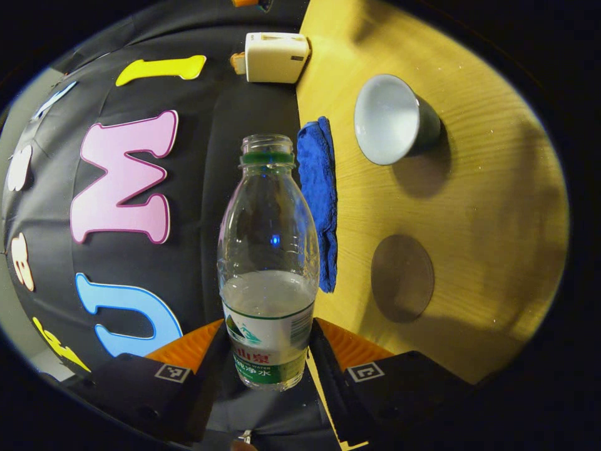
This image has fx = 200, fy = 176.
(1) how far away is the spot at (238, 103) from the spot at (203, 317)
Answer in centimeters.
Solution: about 61.6 centimeters
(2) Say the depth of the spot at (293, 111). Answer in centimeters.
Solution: about 48.2 centimeters
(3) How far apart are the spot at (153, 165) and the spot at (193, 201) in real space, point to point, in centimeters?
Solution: about 13.9 centimeters
